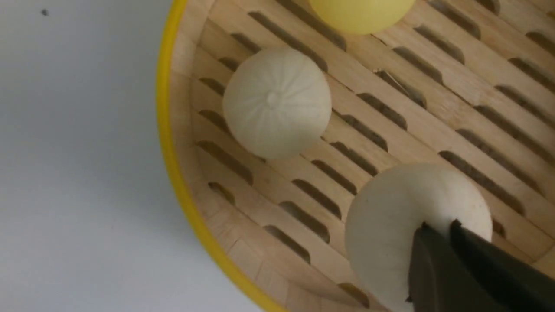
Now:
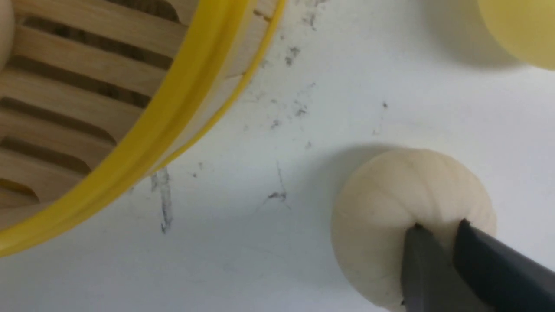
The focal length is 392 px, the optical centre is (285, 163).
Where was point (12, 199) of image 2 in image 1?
[348, 294]
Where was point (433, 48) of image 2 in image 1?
out of view
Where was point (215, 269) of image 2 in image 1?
out of view
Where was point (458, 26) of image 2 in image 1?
out of view
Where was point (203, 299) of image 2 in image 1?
out of view
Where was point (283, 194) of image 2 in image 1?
out of view
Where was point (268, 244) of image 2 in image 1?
out of view
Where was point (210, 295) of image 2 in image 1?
out of view
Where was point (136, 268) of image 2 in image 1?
out of view
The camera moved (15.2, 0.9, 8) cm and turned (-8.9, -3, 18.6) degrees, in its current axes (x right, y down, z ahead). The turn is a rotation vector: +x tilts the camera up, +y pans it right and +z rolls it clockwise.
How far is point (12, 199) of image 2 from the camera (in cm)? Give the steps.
Match in image 1: (348, 294)
Lens distortion: small
Without the rotation = (348, 294) rotated by (8.9, 3, -18.6) degrees = (395, 202)
Parallax in x = 395 - 12 = 383 px
Pixels from centre = 395 - 285 = 110 px
Depth = (focal length * move right - pixels from centre * move ahead) / parallax = (392 * 15.2 - 110 * 8) / 383 = (5958.4 - 880) / 383 = 5078.4 / 383 = 13.3 cm
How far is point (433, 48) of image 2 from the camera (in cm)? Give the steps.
Match in image 1: out of view, so can't triangulate
Estimated depth ~ 13.2 cm
